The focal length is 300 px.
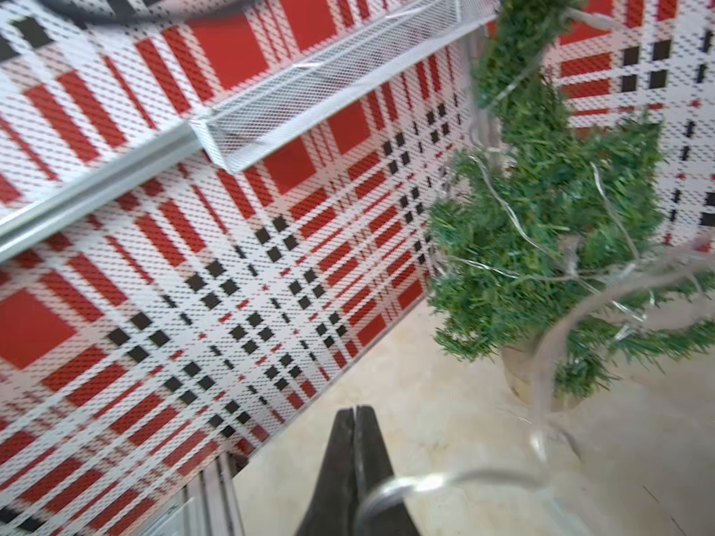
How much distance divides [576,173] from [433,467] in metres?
0.348

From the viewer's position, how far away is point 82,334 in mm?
357

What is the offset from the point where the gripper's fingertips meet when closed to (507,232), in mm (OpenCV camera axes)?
(124, -77, 152)

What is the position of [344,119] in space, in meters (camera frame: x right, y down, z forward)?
(-0.020, -0.217, 0.465)

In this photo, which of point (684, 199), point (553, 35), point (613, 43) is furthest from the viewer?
point (684, 199)

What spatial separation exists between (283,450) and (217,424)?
11.8 cm

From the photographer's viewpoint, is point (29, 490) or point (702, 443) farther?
point (29, 490)

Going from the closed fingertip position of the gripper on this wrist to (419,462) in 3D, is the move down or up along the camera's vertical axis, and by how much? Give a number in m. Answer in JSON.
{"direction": "down", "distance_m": 0.186}

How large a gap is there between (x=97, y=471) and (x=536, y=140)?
633 mm

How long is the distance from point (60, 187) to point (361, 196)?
15.25 inches

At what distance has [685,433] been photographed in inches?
12.74

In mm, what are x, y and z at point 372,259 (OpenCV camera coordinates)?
(29, -16, 576)

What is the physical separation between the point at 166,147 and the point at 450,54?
49.4 cm

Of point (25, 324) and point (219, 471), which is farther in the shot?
point (219, 471)

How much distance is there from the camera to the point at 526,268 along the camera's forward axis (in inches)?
9.01

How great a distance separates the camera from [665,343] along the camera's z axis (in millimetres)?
259

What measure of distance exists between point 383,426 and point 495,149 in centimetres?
37.5

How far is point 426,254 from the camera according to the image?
25.79 inches

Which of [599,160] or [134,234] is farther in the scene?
[134,234]

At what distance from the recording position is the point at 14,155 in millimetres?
288

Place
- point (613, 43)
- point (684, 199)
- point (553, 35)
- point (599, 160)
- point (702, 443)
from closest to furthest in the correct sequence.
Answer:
point (553, 35), point (599, 160), point (702, 443), point (613, 43), point (684, 199)

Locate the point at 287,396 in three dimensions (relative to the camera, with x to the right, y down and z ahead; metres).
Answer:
(-0.131, 0.221, 0.556)

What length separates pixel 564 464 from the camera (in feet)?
1.116

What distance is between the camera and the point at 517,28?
0.604 ft

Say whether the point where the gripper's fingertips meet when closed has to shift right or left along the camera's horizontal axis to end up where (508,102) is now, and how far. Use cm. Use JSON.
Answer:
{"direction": "right", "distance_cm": 10.6}

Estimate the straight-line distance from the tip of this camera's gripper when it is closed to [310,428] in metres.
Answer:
0.444

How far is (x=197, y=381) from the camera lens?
1.484 ft
